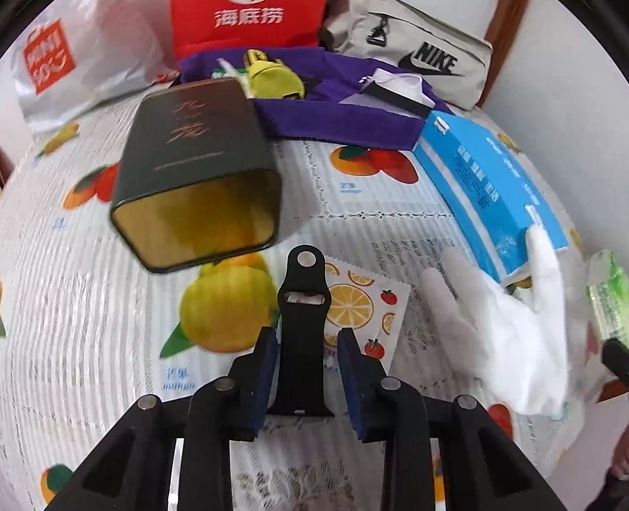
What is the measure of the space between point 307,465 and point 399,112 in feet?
1.074

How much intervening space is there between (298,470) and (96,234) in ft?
0.644

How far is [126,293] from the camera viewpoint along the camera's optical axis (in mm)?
121

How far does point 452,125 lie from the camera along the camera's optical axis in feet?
0.594

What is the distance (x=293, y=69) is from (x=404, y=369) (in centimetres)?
37.4

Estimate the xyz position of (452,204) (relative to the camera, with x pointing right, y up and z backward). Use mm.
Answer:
(119, 45, -199)

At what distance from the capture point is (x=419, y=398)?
0.223ft

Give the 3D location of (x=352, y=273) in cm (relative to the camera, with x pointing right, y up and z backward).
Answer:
(2.2, -1.0, -15.3)

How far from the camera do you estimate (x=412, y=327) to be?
140 mm

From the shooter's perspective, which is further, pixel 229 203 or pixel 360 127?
pixel 360 127

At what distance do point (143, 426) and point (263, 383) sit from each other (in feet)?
0.149

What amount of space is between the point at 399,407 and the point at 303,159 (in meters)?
0.187

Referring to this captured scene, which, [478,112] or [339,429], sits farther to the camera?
[478,112]

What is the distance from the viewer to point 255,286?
0.138m

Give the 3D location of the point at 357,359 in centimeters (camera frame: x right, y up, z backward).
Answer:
(1.7, -4.0, -9.3)

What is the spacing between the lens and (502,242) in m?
0.148

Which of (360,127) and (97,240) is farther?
(360,127)

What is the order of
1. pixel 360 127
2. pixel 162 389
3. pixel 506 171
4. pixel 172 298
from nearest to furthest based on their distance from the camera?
pixel 162 389 < pixel 172 298 < pixel 506 171 < pixel 360 127

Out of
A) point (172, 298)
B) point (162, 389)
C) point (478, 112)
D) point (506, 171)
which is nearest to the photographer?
point (162, 389)

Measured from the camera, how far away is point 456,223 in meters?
0.197

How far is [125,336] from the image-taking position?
108 mm

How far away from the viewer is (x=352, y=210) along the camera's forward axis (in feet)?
0.591

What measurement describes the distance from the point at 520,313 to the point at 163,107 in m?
0.248
